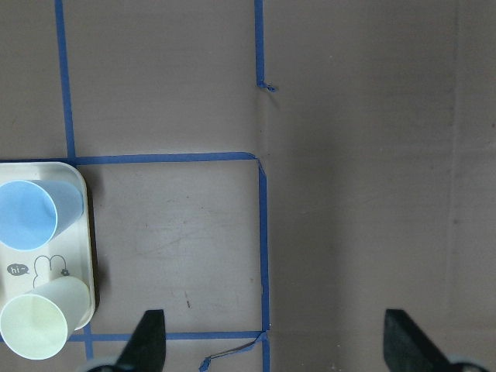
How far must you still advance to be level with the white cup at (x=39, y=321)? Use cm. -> 27.3 cm in the pointing direction.
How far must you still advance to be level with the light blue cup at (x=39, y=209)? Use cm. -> 29.2 cm in the pointing direction.
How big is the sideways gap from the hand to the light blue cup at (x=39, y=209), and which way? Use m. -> Estimate: 0.281 m to the left.
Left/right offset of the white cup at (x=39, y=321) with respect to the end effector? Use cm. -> About 27.9 cm to the left, I think.
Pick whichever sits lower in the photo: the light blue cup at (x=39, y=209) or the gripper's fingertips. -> The gripper's fingertips are lower in the photo.
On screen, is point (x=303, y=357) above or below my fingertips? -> Point (x=303, y=357) appears below the fingertips in the camera image.
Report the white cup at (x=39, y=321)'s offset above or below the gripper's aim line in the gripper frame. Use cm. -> Move the gripper 14.3 cm down.
